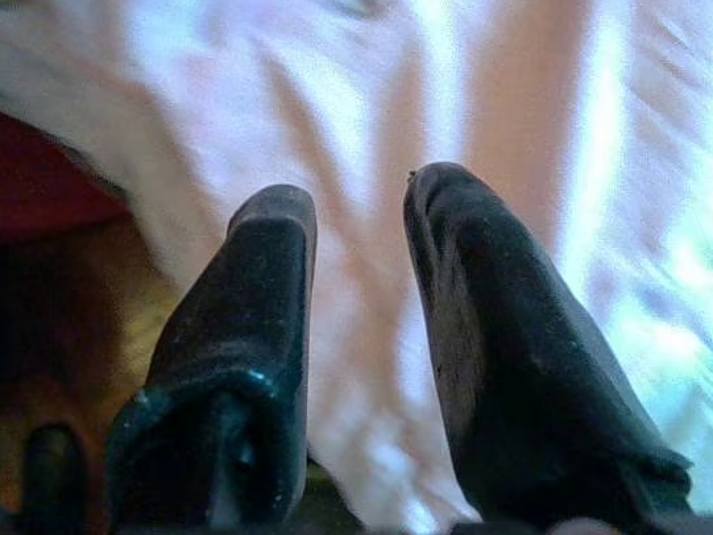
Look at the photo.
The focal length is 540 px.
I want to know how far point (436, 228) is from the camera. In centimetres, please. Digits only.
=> 8
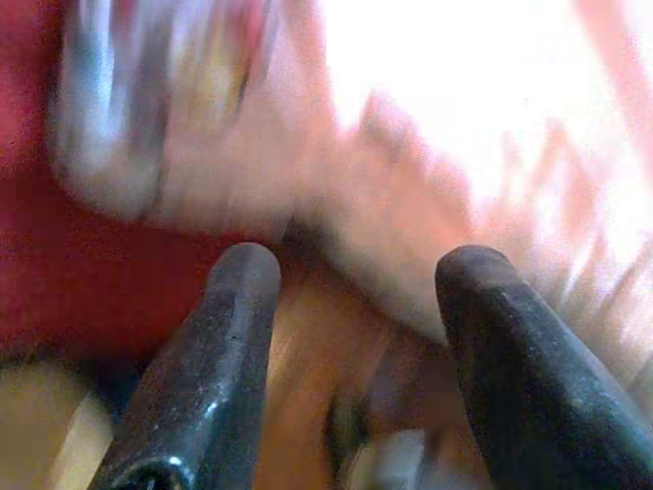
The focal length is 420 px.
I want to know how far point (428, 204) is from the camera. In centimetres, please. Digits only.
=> 28
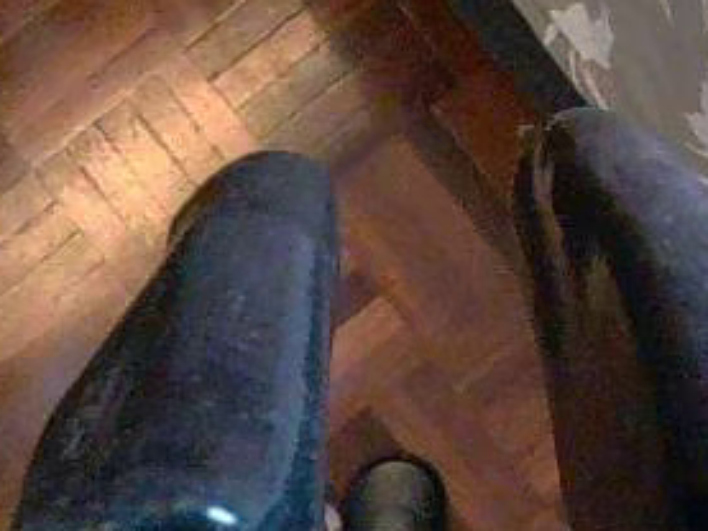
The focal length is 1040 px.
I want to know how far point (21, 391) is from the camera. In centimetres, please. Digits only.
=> 67
